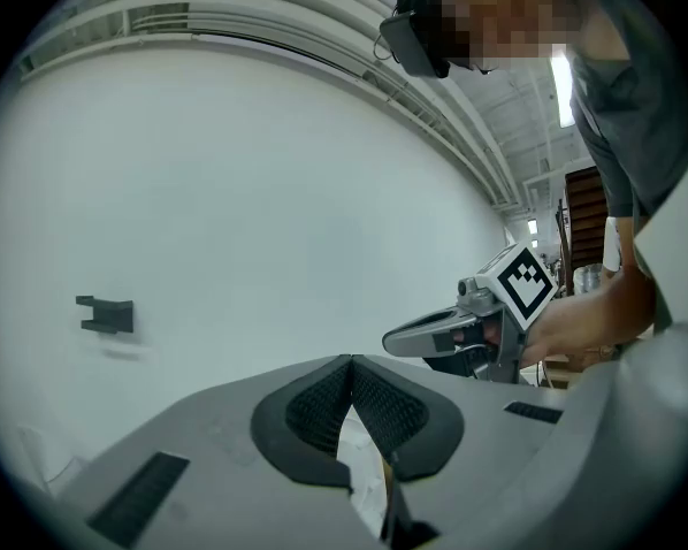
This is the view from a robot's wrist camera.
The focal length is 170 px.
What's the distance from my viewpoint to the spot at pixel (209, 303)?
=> 446 mm
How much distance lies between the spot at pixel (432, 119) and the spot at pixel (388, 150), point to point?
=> 746 mm
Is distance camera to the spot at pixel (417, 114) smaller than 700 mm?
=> no
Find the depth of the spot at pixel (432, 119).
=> 1085 mm
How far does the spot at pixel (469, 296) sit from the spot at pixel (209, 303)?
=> 617 mm
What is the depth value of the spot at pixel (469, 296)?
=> 182 mm
